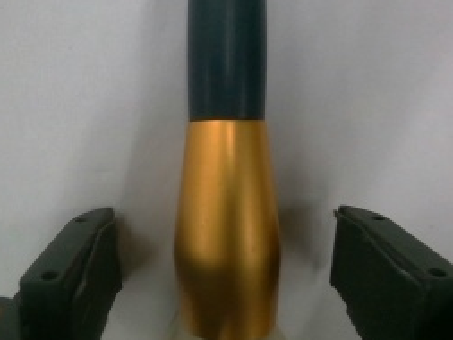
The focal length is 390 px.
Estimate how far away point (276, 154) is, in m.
0.100
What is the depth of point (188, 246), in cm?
7.7
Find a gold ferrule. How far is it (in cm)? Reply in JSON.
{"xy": [226, 235], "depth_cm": 7.7}
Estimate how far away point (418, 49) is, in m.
0.097
